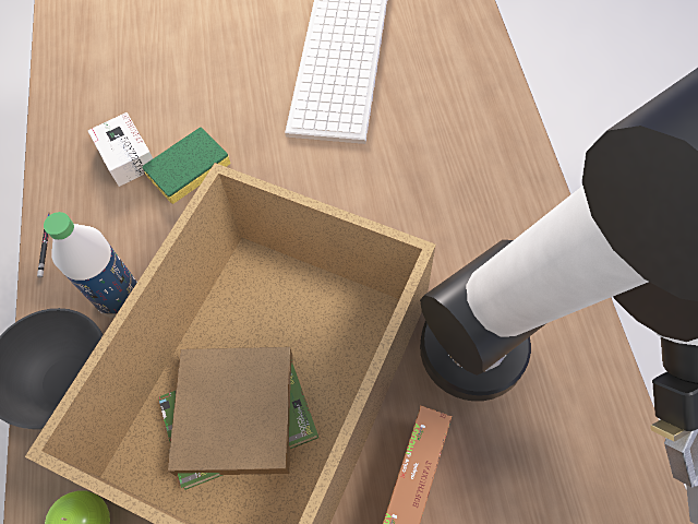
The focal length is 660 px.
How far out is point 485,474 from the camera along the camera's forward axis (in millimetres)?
826

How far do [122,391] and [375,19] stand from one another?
0.75 metres

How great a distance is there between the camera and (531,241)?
54.4cm

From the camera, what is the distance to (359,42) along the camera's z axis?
1139 millimetres

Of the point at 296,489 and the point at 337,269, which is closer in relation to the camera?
the point at 296,489

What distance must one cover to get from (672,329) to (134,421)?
2.154ft

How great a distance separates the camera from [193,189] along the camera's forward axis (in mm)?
1031

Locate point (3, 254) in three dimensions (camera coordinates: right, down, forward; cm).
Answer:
(-88.6, -1.8, 170.7)

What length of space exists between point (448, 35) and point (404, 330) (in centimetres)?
61.0

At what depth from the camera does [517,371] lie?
0.85 m

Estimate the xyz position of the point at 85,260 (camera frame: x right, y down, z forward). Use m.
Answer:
(-0.319, -0.002, 0.805)

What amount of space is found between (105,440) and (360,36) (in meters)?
0.76

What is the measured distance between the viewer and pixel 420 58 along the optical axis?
1.14 meters

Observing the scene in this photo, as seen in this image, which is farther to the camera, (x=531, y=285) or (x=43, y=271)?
(x=43, y=271)

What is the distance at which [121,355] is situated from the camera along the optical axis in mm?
776

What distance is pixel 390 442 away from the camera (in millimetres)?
848

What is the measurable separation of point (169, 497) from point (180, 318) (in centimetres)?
22.6

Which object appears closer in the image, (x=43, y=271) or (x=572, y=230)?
(x=572, y=230)

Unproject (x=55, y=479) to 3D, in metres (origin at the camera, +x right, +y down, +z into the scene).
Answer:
(-0.372, 0.276, 0.842)

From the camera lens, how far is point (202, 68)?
114.7 cm

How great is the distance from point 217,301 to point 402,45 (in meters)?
0.56

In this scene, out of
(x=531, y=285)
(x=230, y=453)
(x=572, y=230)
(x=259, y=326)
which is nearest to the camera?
(x=572, y=230)

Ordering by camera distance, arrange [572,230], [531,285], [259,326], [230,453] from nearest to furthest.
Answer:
[572,230]
[531,285]
[230,453]
[259,326]
